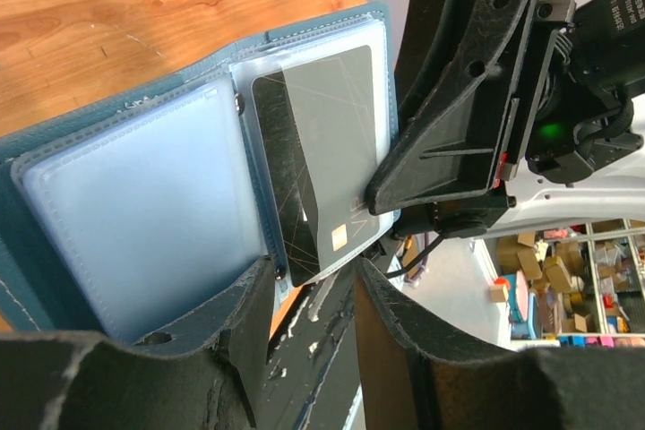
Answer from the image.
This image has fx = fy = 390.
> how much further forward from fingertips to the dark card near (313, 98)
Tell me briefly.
Estimated 3.7 cm.
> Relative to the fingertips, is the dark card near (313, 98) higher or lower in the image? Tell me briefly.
In the image, the dark card near (313, 98) appears higher than the fingertips.
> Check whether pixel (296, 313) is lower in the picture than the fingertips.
Yes.
